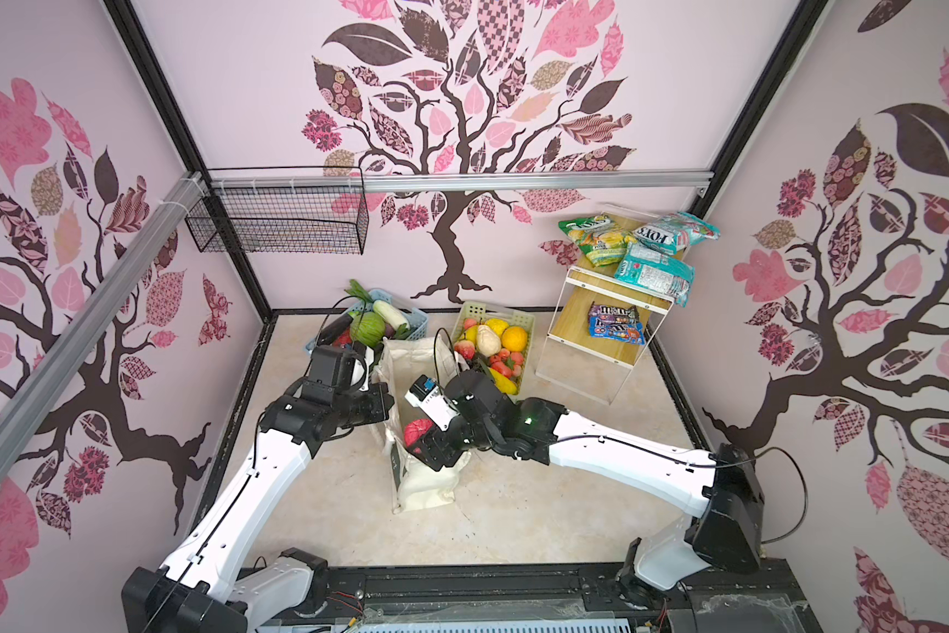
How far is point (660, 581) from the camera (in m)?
0.625
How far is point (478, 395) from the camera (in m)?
0.551
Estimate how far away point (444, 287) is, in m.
1.222
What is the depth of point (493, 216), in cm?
104.6
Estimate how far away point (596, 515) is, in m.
0.854
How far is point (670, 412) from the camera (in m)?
1.024
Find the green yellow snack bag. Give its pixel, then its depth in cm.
(600, 240), 86.1 cm
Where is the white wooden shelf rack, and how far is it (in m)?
(623, 282), 0.782 m
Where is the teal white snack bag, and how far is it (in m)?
(675, 233), 0.835 m
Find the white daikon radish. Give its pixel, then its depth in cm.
(395, 318), 115.3 cm
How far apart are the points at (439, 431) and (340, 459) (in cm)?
38.5
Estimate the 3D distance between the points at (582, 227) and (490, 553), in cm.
73.4
